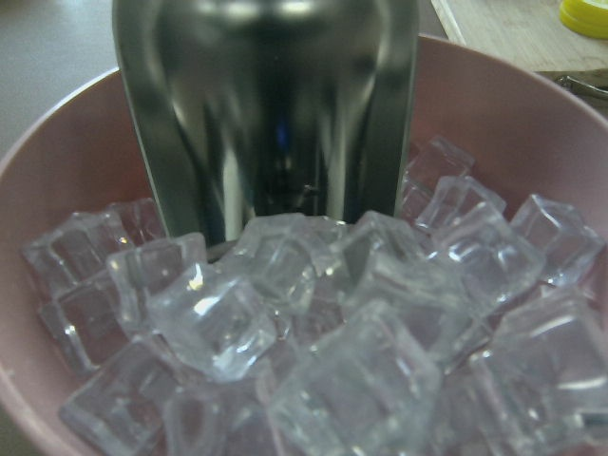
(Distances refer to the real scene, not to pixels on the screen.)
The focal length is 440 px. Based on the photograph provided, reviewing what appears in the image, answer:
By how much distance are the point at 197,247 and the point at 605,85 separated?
0.349m

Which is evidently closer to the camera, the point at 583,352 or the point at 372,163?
the point at 583,352

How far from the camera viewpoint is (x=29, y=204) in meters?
0.150

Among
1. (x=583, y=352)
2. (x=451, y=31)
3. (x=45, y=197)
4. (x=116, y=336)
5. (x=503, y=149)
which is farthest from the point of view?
(x=451, y=31)

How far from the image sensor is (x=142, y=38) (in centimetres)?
13.7

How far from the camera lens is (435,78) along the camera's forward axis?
0.208 metres

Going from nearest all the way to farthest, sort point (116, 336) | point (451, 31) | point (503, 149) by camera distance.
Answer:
point (116, 336), point (503, 149), point (451, 31)

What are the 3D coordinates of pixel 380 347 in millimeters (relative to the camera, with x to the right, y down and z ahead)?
(19, 28, 108)

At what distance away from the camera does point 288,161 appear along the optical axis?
15.4 cm

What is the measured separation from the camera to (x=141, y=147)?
0.496 feet

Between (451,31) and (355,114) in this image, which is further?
(451,31)

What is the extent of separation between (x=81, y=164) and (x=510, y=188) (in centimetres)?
17.9

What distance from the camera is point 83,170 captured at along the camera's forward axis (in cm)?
17.4

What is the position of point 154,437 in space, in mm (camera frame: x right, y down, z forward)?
(-37, 51, 109)

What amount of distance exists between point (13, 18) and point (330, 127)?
1.373 ft

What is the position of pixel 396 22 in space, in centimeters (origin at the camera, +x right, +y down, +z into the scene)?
(2.9, -6.7, 14.1)

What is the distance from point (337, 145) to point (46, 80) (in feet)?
0.985

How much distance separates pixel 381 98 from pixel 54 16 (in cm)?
40.3

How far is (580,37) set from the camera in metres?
0.355

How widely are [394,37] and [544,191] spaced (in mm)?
92

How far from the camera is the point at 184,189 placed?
150 millimetres

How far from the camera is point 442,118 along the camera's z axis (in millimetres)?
214

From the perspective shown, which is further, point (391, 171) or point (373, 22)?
point (391, 171)
